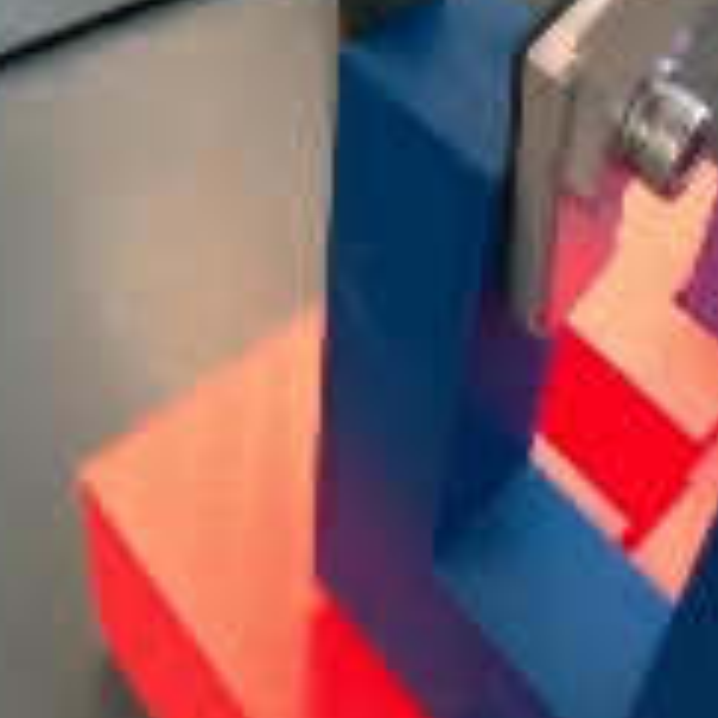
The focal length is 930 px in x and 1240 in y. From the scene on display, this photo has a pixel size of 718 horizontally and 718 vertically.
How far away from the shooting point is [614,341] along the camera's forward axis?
0.269 m

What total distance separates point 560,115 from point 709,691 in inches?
2.54

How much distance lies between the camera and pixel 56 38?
42.7 cm

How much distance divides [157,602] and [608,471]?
14.0cm

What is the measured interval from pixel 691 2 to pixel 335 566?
11.5 centimetres

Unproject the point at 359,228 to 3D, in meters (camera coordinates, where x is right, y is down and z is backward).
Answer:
(0.000, -0.016, -0.151)

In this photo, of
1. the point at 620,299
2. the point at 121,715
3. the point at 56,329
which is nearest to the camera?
the point at 121,715

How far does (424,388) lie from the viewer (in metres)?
0.154

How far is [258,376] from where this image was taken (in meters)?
0.247

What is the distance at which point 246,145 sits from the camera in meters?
0.399

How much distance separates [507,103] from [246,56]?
32.4 centimetres

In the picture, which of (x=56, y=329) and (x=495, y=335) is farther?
(x=56, y=329)

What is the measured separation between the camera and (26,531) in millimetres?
278

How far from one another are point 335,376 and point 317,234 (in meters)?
0.204

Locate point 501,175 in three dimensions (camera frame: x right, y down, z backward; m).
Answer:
(0.020, -0.019, -0.127)

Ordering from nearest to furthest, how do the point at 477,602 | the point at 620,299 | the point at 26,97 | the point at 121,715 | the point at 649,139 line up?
the point at 649,139
the point at 477,602
the point at 121,715
the point at 620,299
the point at 26,97

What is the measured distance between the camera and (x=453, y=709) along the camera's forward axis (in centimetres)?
18.0

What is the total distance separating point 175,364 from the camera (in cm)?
32.3

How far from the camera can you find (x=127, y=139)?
0.393 m

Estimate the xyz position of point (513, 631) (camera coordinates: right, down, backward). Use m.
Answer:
(0.028, 0.037, -0.167)

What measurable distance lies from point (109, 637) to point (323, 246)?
155mm

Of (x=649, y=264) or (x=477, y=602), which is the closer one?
(x=477, y=602)

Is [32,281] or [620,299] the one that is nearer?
[620,299]
